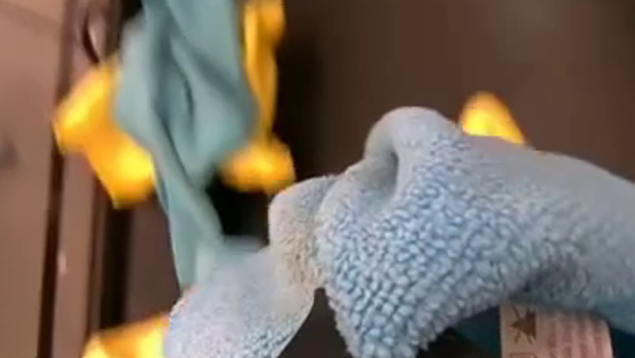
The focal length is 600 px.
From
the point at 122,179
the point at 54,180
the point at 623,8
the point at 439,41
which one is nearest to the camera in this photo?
the point at 623,8

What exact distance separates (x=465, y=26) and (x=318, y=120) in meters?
0.12

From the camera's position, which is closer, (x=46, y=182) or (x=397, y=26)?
(x=397, y=26)

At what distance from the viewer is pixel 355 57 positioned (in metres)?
0.45

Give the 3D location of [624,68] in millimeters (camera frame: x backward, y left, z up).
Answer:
(-362, -183, 65)

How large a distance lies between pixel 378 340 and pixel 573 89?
1.100 feet

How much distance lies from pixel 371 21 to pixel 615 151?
0.641 ft

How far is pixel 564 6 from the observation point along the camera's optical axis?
387 millimetres

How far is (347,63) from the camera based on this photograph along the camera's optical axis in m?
0.45

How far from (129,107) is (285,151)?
11.6 centimetres

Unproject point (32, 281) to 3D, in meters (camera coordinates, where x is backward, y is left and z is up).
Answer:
(-1.752, 0.860, -0.310)

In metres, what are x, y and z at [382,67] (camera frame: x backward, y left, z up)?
(-0.438, -0.047, 0.080)

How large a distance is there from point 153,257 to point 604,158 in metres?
0.35

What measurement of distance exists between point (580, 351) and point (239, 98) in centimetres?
34.0

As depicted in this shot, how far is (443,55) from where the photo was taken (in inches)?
16.47

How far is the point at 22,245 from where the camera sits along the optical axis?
1.80 metres

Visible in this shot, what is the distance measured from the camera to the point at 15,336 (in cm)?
173.5

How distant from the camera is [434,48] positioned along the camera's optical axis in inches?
16.63

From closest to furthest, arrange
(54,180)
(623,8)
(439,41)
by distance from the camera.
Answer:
(623,8), (439,41), (54,180)

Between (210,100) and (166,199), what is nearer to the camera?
(210,100)

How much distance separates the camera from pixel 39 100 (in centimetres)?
192.4

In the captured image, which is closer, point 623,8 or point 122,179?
point 623,8

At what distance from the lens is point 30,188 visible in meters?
1.85
